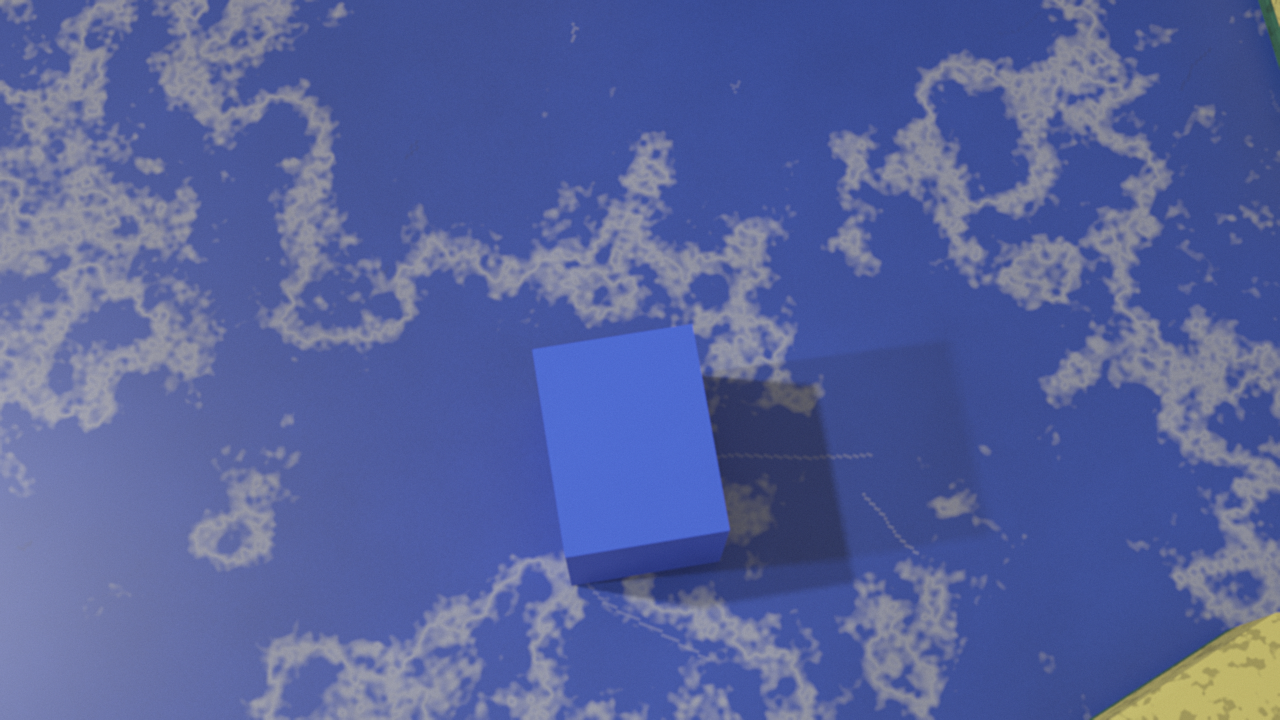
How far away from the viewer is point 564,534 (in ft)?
1.228

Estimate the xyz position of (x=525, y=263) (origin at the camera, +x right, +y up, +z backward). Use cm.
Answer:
(-2.8, 2.4, -43.6)

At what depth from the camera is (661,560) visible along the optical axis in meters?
0.400

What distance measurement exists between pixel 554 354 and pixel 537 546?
56mm

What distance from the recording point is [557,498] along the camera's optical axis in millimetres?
376

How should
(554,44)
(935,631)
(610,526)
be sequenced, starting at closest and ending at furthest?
(610,526), (935,631), (554,44)

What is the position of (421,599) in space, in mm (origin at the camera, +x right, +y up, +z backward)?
(-51, -56, -414)

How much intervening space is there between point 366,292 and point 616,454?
90 mm

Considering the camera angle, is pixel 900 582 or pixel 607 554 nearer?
pixel 607 554

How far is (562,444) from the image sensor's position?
1.245ft

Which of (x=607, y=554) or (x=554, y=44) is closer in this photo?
(x=607, y=554)

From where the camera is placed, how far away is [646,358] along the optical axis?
384mm

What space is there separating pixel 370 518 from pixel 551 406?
0.211 ft

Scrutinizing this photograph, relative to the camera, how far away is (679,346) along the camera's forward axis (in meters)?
0.385

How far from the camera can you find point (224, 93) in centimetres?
44.7

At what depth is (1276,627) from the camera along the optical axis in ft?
1.247

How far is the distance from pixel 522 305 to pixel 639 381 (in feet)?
0.197

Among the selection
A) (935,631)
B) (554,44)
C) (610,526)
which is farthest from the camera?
(554,44)

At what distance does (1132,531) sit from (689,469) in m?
0.115

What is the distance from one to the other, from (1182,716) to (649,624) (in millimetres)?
119

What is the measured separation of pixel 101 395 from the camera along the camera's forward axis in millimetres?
426

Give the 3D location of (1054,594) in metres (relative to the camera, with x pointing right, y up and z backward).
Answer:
(0.097, -0.055, -0.415)

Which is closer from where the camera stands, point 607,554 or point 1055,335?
point 607,554
